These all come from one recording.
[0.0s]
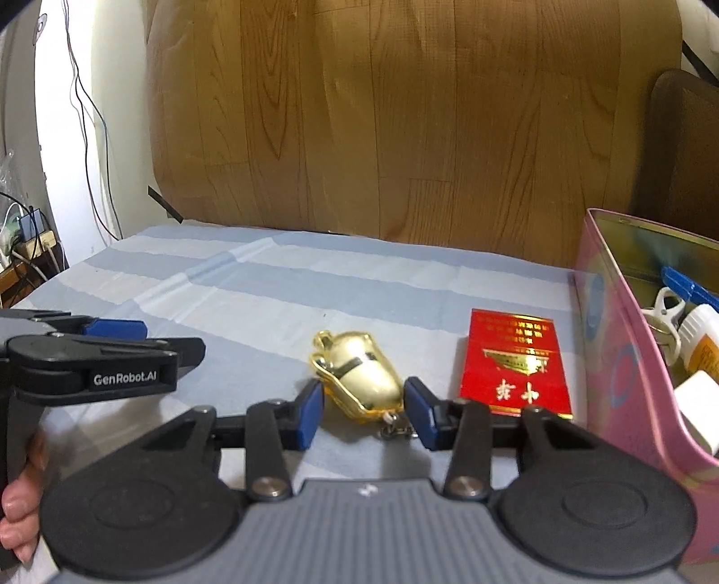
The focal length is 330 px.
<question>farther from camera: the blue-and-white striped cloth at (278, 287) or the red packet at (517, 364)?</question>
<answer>The blue-and-white striped cloth.</answer>
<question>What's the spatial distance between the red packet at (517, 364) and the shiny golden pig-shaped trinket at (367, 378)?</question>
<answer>Around 7.0 cm.</answer>
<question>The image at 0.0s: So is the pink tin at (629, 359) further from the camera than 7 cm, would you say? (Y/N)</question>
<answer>Y.</answer>
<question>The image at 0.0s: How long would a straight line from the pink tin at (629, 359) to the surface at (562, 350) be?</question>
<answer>Around 8.6 cm.</answer>
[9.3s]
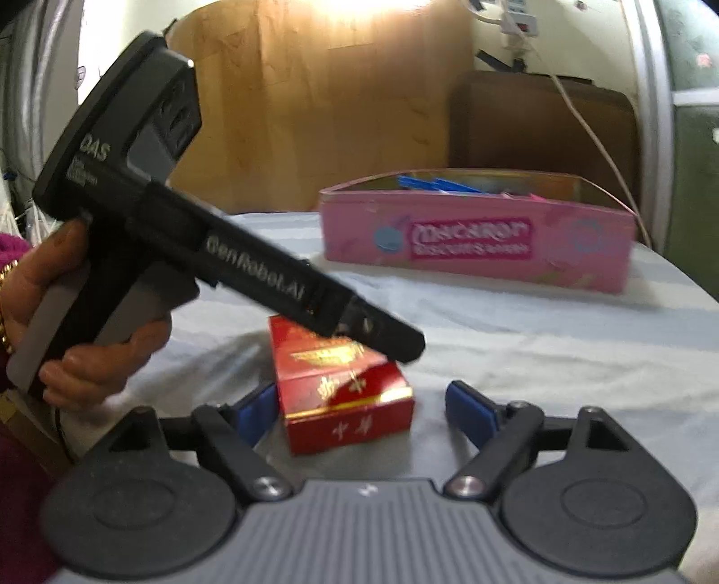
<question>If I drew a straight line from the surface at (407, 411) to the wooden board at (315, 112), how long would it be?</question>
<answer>Around 60.4 cm.</answer>
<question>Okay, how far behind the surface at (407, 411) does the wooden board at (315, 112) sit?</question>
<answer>Around 43.0 cm.</answer>
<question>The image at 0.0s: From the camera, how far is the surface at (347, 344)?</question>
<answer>Around 13.5 cm.</answer>
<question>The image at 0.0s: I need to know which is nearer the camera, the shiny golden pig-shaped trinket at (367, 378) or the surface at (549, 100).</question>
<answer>The shiny golden pig-shaped trinket at (367, 378).</answer>
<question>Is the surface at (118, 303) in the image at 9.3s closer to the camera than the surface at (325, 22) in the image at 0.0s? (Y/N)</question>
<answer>Y.</answer>
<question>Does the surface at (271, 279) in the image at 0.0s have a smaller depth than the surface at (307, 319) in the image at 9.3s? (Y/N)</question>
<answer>N.</answer>
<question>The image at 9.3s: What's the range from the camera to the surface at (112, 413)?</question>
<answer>Around 14.5 cm.</answer>
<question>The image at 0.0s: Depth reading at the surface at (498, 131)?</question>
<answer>Around 27.4 cm.</answer>
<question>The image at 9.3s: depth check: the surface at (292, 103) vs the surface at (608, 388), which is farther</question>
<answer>The surface at (292, 103).</answer>
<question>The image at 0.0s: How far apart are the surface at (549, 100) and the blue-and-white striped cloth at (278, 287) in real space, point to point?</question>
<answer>Around 31.0 cm.</answer>
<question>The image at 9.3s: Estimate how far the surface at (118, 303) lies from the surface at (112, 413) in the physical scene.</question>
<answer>Around 8.8 cm.</answer>
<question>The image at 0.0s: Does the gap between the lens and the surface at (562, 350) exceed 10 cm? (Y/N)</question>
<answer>Y.</answer>
